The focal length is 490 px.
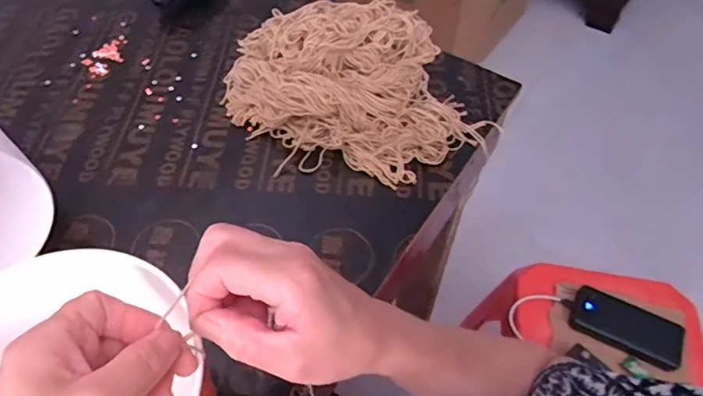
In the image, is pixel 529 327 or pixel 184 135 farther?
pixel 529 327

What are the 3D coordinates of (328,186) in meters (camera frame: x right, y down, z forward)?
(-0.024, -0.012, 0.511)

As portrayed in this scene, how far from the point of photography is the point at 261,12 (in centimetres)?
68.7

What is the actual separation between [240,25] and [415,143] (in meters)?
0.32

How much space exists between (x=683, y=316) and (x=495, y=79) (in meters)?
0.50

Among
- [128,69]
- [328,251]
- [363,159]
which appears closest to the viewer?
[328,251]

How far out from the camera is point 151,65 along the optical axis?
2.035 ft

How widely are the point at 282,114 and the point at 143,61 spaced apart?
0.23 meters

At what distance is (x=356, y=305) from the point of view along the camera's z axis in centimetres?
27.8

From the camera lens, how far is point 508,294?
0.86 meters

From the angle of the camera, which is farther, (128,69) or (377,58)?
(128,69)

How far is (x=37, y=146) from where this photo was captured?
53.7cm

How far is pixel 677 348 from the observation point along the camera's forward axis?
2.399 ft

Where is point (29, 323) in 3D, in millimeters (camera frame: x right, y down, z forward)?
(-194, 75, 297)

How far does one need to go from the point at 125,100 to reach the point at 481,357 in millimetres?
485

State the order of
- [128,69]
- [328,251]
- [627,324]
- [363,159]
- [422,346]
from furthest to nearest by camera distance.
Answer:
[627,324]
[128,69]
[363,159]
[328,251]
[422,346]

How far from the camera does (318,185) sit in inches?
20.19

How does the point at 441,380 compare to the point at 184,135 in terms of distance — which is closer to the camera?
the point at 441,380

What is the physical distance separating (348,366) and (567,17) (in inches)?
83.58

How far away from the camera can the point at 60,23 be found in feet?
2.17

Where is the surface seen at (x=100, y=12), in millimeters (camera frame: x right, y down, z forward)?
(-347, -256, 685)

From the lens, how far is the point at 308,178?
518mm

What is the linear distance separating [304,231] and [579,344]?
49.6 centimetres
